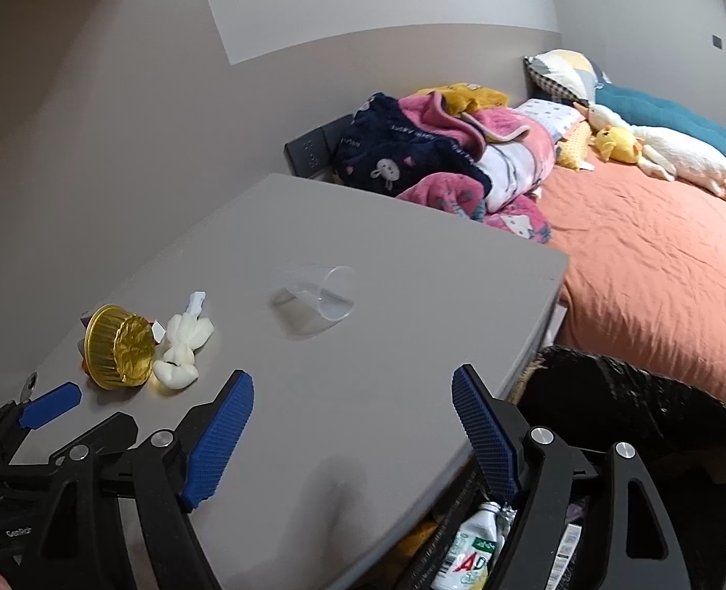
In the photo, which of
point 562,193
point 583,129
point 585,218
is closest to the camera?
point 585,218

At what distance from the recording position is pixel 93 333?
0.652ft

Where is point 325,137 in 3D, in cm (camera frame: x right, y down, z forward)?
(-7.2, -30.8, 56.8)

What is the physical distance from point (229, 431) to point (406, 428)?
11.8 cm

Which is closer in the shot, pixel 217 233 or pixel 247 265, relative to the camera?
pixel 247 265

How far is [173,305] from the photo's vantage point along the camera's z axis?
0.32 m

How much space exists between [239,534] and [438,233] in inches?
11.73

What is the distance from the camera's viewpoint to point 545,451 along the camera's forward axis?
6.6 centimetres

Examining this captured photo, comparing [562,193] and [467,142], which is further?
[562,193]

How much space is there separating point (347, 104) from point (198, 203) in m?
0.36

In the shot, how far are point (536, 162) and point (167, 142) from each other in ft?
2.54

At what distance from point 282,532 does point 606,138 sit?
1395mm

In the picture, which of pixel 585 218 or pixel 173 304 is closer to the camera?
pixel 173 304

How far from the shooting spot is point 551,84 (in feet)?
3.57

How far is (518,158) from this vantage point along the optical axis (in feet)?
1.98

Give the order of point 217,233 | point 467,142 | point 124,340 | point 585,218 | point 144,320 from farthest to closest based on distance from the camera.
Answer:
point 585,218 > point 467,142 > point 217,233 > point 144,320 > point 124,340

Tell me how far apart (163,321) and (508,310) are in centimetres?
34.1

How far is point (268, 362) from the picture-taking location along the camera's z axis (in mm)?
237

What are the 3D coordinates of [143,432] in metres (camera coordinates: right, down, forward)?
(-0.185, 0.119, 0.206)

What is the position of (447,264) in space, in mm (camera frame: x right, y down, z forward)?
(73, -26, 268)

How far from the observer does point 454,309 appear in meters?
0.23

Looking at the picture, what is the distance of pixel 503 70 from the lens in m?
0.98

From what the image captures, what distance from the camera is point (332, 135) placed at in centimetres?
57.6
